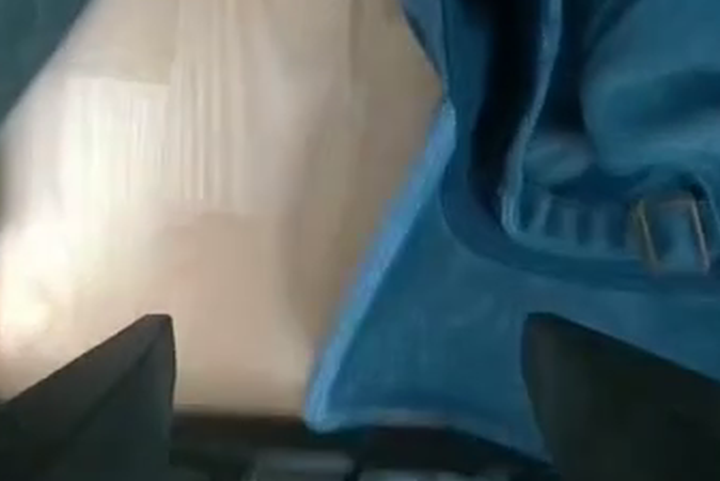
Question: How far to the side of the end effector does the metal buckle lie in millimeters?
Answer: right by 112 mm

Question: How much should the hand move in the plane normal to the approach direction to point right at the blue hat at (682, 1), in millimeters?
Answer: right by 89 mm, up by 47 mm

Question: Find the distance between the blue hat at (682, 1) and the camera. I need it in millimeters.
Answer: approx. 168 mm

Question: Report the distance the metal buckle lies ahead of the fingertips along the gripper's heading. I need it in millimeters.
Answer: approx. 101 mm

